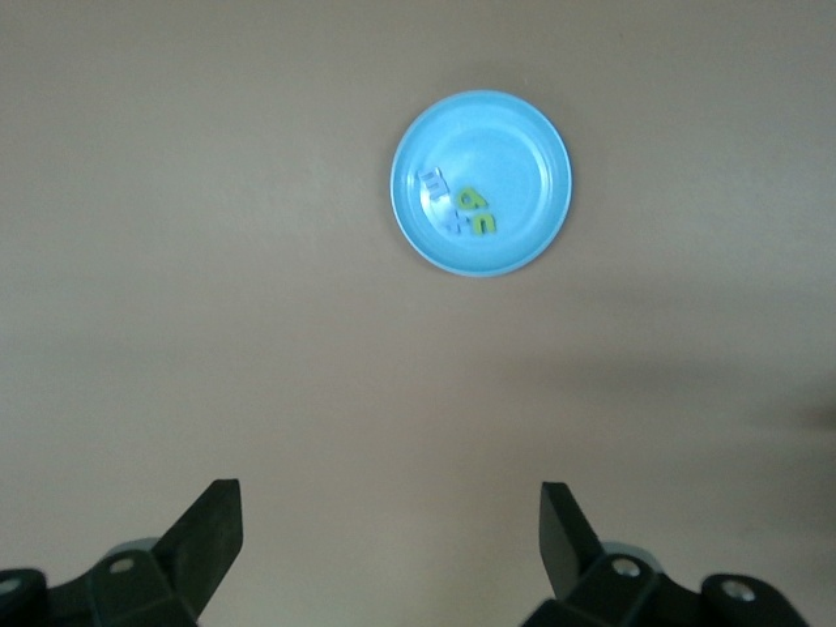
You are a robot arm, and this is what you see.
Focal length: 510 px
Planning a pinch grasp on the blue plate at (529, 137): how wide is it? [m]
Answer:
approximately 0.200 metres
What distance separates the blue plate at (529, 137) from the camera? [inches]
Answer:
approximately 22.1 inches
